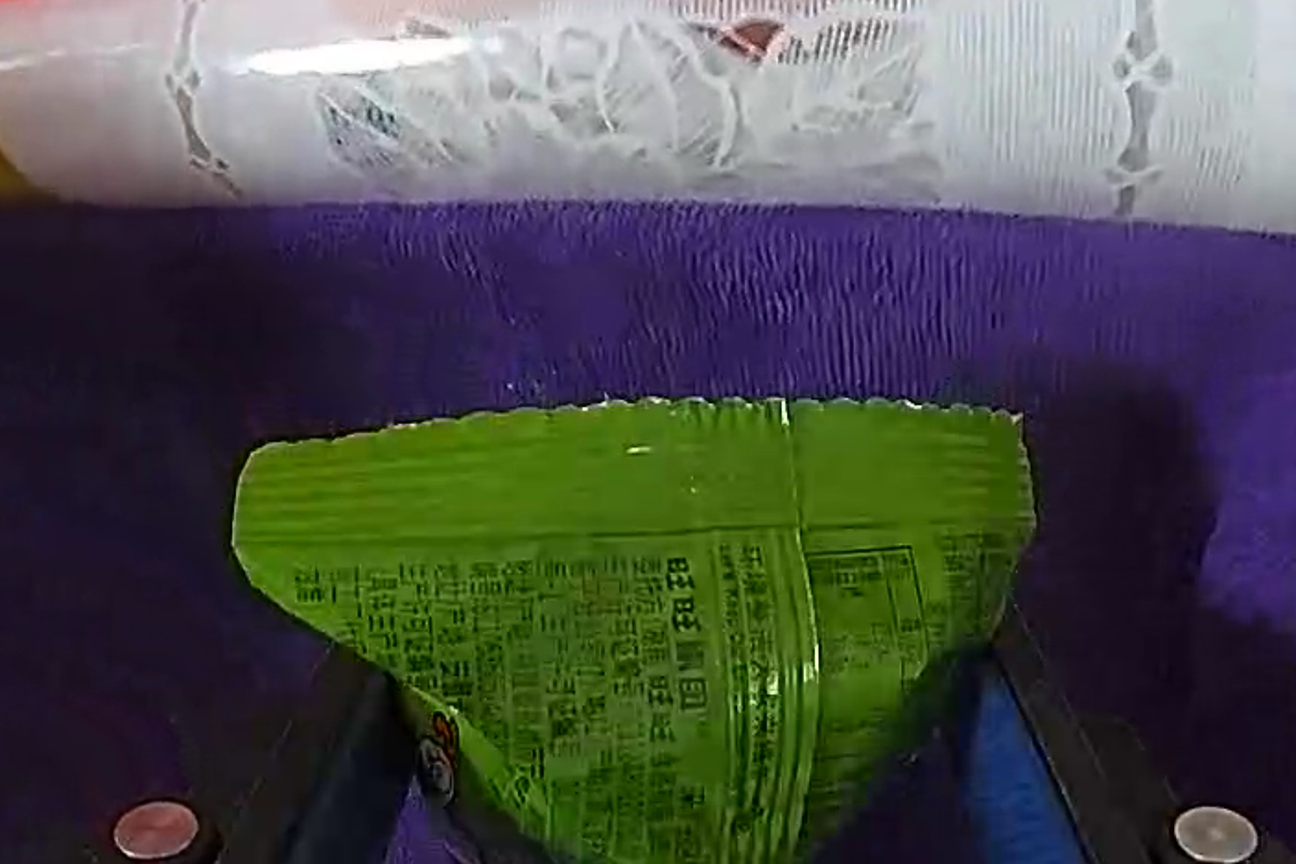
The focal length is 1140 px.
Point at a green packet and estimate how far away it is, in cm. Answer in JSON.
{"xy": [659, 636], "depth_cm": 8.8}
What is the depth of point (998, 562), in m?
0.10
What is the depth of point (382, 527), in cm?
9.0
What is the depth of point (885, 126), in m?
0.12
